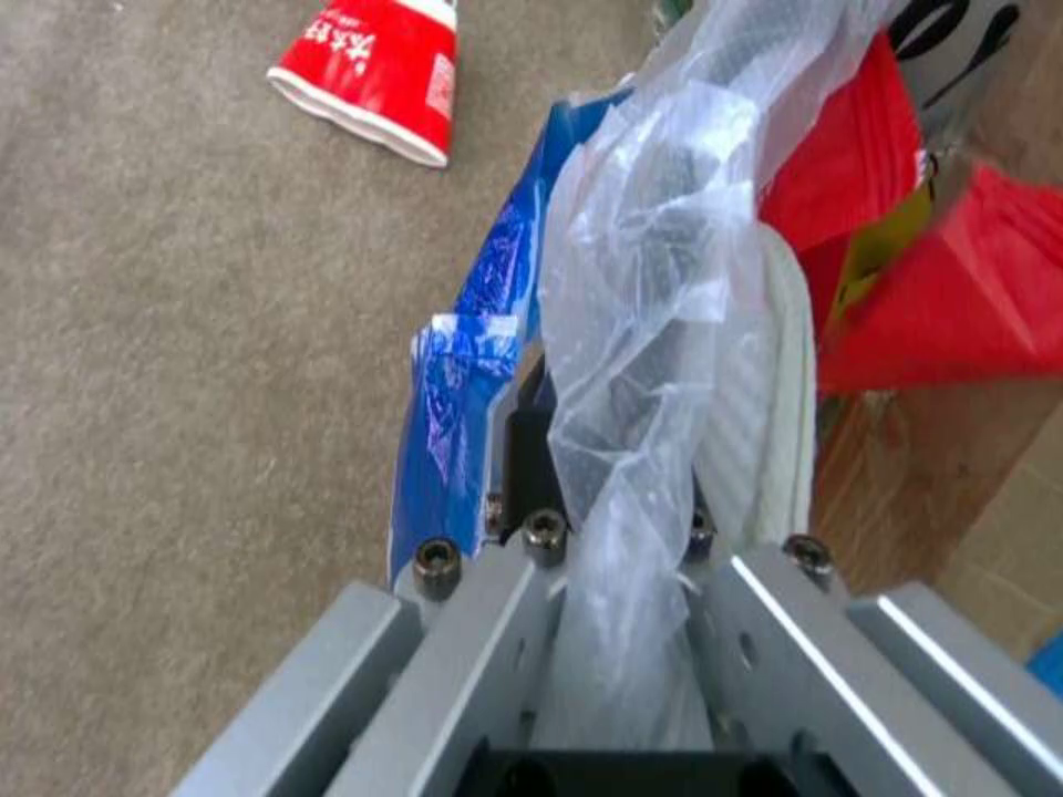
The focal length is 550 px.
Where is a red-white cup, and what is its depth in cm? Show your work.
Location: (378, 66)
Opposite edges: (270, 68), (455, 85)
Size in pixels = √((455 − 270)² + (85 − 68)²) = 186 px
Actual size ≈ 15.4 cm
Distance = focal length × actual size ÷ size in pixels = 550 × 15.4 ÷ 186 = 45.5 cm
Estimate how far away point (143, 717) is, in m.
0.31
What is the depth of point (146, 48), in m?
0.46
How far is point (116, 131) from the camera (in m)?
0.43
